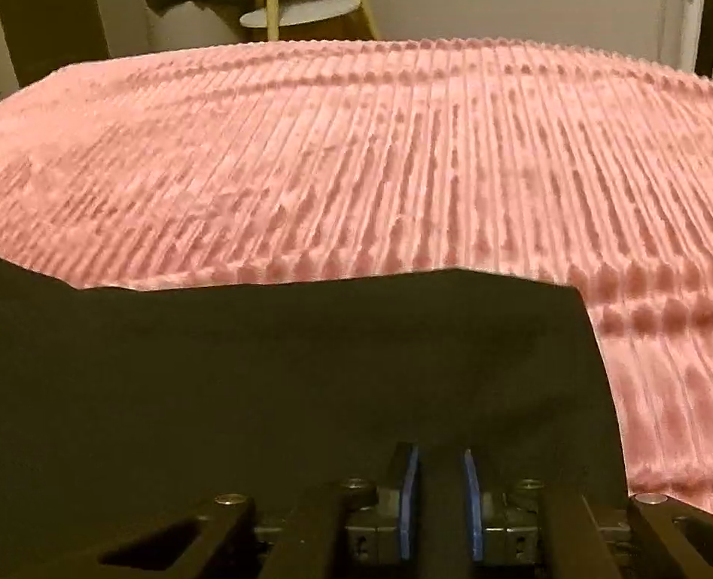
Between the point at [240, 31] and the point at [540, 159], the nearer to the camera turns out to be the point at [540, 159].
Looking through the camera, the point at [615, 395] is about 17.0 cm away.
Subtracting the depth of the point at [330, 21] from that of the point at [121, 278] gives -141.4 cm.
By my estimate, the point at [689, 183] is 25.2 cm from the camera.
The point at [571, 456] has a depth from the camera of 13.3 cm.
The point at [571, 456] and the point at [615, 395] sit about 4.9 cm from each other.
